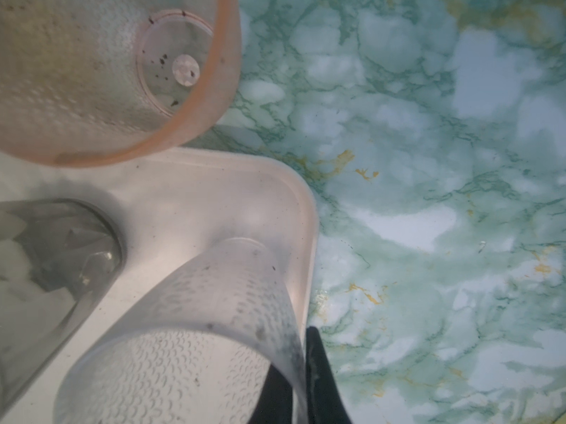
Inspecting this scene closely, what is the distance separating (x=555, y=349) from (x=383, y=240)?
175mm

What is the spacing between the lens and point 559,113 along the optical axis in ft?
0.427

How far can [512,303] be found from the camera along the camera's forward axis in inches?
6.48

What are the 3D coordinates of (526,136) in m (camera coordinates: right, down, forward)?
(0.146, -0.042, 0.134)

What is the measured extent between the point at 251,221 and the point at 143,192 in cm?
6.1

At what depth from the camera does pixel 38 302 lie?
0.084 meters

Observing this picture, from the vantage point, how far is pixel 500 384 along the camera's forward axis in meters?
0.185

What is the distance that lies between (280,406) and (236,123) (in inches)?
4.56

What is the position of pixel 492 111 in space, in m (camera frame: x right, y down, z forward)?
(0.120, -0.055, 0.129)

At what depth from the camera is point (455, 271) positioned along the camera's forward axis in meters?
0.156

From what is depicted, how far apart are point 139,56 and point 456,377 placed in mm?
288

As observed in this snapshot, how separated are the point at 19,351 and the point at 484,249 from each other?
22.7cm

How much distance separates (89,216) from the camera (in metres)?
0.124

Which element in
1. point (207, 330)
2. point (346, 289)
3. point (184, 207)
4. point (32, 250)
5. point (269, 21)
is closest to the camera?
point (207, 330)

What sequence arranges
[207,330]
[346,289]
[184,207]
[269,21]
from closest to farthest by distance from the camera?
1. [207,330]
2. [269,21]
3. [184,207]
4. [346,289]

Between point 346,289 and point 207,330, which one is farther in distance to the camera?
point 346,289

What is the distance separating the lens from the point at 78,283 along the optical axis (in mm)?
103

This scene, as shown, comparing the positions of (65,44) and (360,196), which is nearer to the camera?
(65,44)

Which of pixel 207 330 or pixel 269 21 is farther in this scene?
pixel 269 21

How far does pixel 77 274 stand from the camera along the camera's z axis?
0.103m

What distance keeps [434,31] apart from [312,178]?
3.77 inches

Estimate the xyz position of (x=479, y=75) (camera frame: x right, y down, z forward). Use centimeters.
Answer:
(10.9, -7.1, 12.4)

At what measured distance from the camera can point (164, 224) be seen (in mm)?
140
